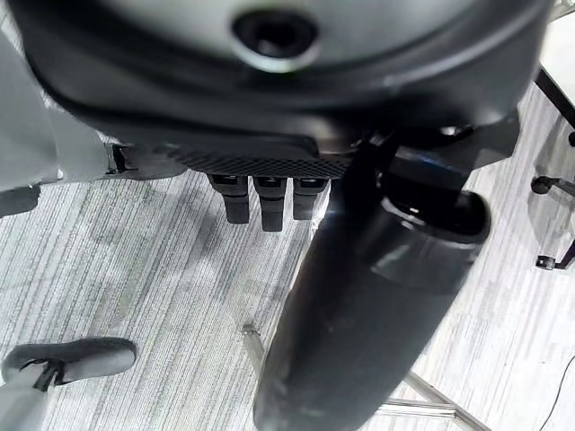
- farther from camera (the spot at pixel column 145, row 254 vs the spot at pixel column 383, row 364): spot at pixel column 145, row 254
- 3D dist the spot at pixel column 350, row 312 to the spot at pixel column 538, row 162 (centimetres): 122.5
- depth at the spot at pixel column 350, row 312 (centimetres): 6.8
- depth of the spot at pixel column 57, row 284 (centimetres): 50.1
